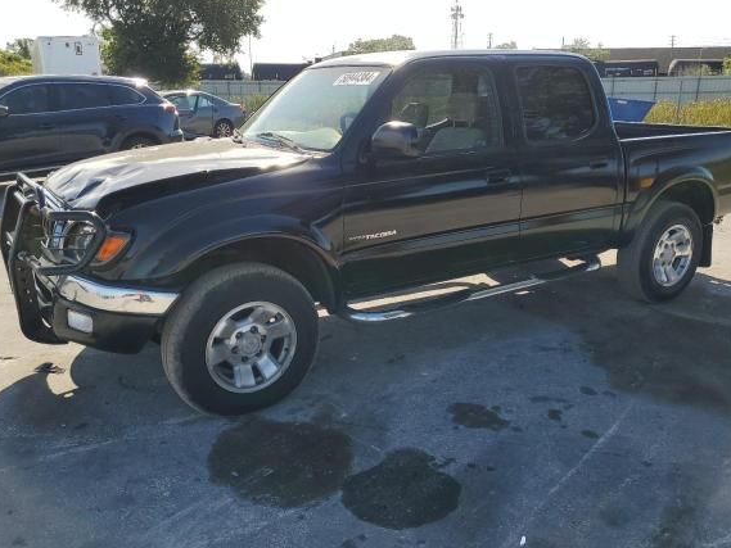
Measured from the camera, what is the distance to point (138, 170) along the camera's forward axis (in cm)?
365

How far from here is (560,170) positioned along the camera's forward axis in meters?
4.54

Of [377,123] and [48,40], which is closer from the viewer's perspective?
[377,123]

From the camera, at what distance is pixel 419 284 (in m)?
4.20

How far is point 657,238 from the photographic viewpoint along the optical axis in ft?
17.0

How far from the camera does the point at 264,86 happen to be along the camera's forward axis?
1325 inches

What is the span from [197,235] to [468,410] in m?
1.73

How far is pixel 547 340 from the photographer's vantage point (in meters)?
4.71

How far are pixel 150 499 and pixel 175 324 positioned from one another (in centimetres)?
83

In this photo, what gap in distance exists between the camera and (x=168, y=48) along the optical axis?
37.0 m

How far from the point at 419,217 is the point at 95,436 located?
6.98 ft

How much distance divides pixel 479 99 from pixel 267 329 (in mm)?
2023

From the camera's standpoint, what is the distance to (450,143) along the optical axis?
4.17m

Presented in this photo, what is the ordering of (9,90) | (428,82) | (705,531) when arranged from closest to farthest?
(705,531), (428,82), (9,90)

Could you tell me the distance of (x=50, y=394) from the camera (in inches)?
155

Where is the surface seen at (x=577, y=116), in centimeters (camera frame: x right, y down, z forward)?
(149, -111, 475)

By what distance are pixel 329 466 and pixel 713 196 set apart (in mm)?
4014

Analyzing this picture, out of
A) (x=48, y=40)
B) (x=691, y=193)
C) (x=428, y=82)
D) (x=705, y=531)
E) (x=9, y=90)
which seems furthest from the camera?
(x=48, y=40)

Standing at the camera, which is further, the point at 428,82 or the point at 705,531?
the point at 428,82

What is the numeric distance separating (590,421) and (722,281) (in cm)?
317

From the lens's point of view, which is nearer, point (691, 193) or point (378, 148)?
point (378, 148)

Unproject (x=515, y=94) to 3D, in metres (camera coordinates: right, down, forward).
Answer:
(0.98, -1.17, 4.40)

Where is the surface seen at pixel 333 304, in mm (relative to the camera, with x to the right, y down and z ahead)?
(-185, 177, 3904)
